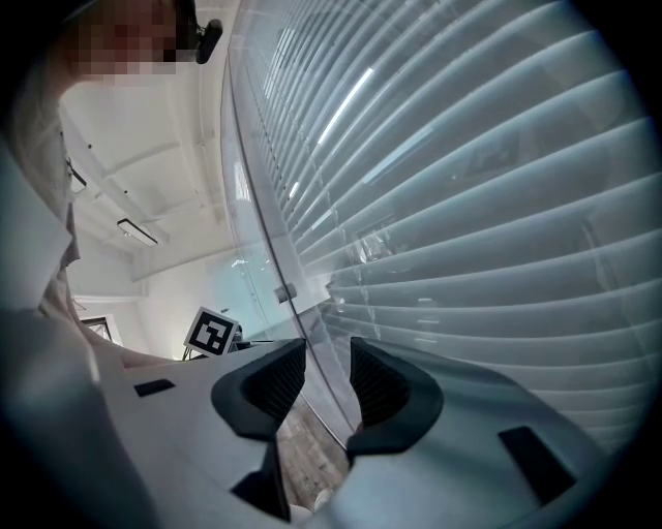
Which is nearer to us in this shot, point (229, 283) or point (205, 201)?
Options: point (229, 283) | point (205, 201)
point (205, 201)

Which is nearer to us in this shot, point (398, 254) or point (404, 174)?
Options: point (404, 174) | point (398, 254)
point (404, 174)

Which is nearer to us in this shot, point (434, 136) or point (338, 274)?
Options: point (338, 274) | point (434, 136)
point (434, 136)

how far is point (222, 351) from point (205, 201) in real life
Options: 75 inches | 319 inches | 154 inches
154 inches

